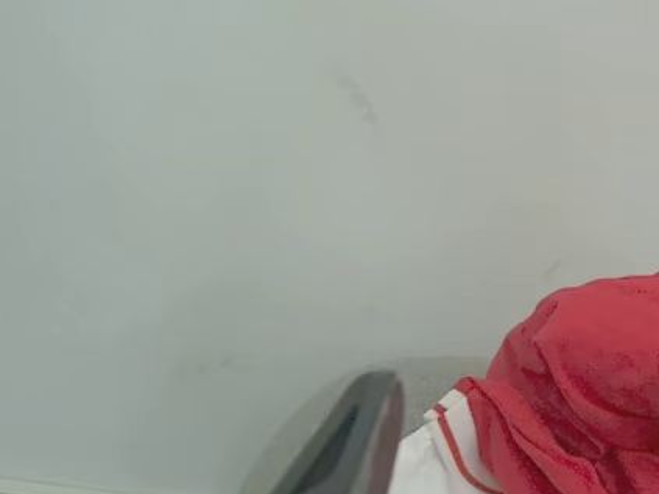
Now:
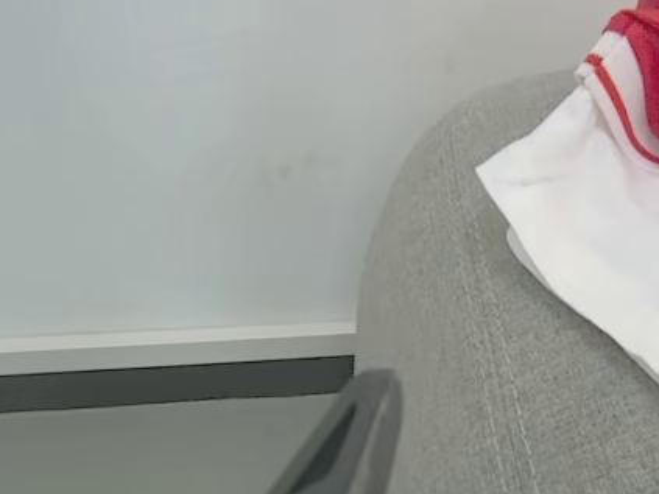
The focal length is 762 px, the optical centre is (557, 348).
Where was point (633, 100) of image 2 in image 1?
[466, 442]
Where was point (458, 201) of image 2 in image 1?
hidden
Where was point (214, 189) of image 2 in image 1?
[143, 370]
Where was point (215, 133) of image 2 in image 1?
[157, 327]
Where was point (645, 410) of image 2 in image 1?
out of view
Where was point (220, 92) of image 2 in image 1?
[170, 297]
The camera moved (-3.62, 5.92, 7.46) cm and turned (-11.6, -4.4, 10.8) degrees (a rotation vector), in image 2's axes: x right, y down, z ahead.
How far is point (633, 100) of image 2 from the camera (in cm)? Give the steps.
Match in image 1: (466, 442)
Lens distortion: small
Corrected for the turn = (466, 442) rotated by (11.6, 4.4, -10.8) degrees = (530, 298)
Shift in y = 298 - 100 = 198 px
Pixels from centre = 298 - 348 = -50 px
Depth = (focal length * move down - pixels from centre * move ahead) / shift = (762 * 5.92 - (-50) * 7.46) / 198 = (4511.04 - (-373)) / 198 = 4884.04 / 198 = 24.7 cm
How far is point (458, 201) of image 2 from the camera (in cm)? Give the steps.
Match in image 1: hidden, so can't triangulate
Depth by eye ≈ 28.2 cm
